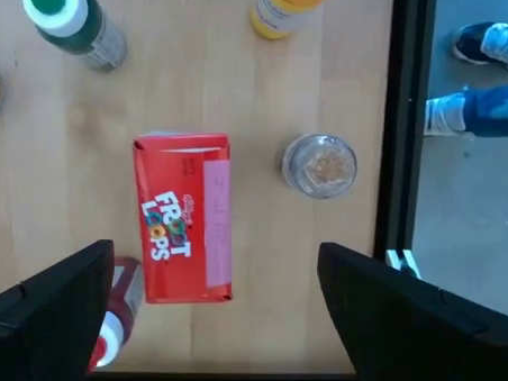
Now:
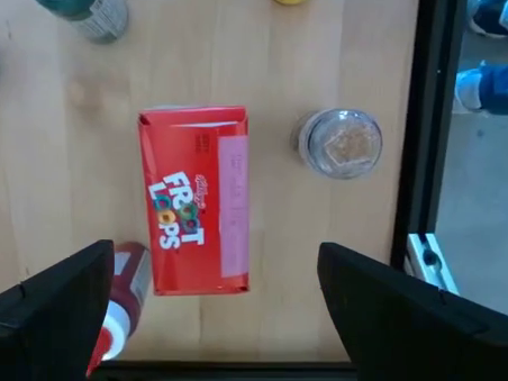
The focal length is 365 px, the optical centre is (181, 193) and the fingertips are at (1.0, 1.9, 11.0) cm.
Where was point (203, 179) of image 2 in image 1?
[190, 198]
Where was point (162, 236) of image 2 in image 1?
[153, 249]
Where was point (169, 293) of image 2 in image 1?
[159, 301]
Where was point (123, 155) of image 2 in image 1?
[119, 174]
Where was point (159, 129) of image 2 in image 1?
[150, 153]
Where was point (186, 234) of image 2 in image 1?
[174, 247]
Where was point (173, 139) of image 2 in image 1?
[163, 163]
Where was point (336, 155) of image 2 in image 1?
[315, 177]
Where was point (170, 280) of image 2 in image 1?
[160, 289]
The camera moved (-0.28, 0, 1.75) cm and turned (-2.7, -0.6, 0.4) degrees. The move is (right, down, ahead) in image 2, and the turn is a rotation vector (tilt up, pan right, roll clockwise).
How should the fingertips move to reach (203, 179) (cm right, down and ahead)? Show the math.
Same point in image 1: (190, 198)
Lens distortion: small
With the camera's turn undone = (190, 198) rotated by (2.7, 0.6, -0.4) degrees = (194, 181)
Disparity in x = 194 - 203 = -9 px, too small to triangulate
Estimated depth: about 13.4 cm
Right of the camera = (x - centre x) * depth / focal length = (203 - 181) * 13.4 / 365 = 0.8 cm
Down from the camera = (y - centre y) * depth / focal length = (179 - 193) * 13.4 / 365 = -0.5 cm
From the fingertips = (right, down, depth) - fingertips = (0.8, -0.5, 13.4) - (1.0, 1.9, 11.0) = (-0.2, -2.4, 2.4) cm
Would closing now pinch that exact spot? no
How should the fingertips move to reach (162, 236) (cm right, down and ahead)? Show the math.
Same point in image 1: (153, 249)
Lens distortion: small
With the camera's turn undone = (153, 249) rotated by (2.7, 0.6, -0.4) degrees = (157, 232)
Disparity in x = 157 - 162 = -5 px, too small to triangulate
Estimated depth: about 14.0 cm
Right of the camera = (x - centre x) * depth / focal length = (162 - 181) * 14.0 / 365 = -0.7 cm
Down from the camera = (y - centre y) * depth / focal length = (236 - 193) * 14.0 / 365 = 1.6 cm
From the fingertips = (right, down, depth) - fingertips = (-0.7, 1.6, 14.0) - (1.0, 1.9, 11.0) = (-1.7, -0.3, 3.0) cm
Would closing now pinch that exact spot? no
